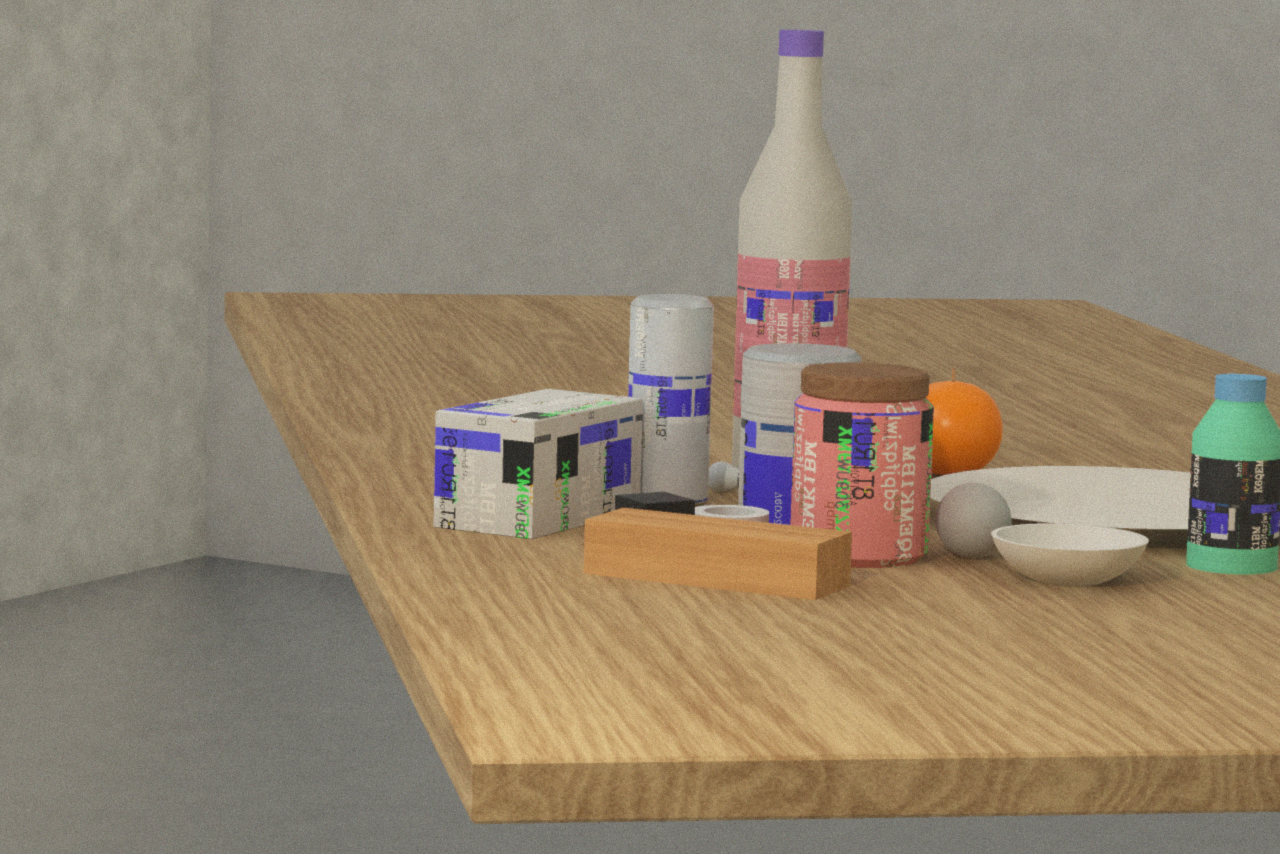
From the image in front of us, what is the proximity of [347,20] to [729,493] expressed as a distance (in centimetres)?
356.2

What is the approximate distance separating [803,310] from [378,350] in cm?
75.5

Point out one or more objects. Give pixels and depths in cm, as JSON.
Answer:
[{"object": "bottle", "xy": [1235, 482], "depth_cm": 216.5}]

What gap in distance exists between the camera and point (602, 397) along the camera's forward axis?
232.8 cm

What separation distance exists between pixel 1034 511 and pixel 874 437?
24.8cm

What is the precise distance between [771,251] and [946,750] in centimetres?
81.3

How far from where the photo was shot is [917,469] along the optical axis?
7.085 ft

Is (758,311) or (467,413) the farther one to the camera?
(758,311)

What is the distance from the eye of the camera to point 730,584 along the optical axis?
2.076 meters

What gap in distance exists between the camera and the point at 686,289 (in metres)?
5.613

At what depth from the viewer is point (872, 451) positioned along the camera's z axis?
2.144 meters

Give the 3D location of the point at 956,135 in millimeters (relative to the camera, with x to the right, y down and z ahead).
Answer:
(460, -424, 5356)

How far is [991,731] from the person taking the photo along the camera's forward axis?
1.735m

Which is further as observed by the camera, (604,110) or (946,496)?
(604,110)

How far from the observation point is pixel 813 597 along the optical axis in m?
2.055

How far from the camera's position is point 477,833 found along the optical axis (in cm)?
435.0

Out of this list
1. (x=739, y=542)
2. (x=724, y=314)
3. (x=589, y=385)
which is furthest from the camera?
(x=724, y=314)

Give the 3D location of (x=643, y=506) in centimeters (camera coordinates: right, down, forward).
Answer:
(0.2, 4.7, 215.9)
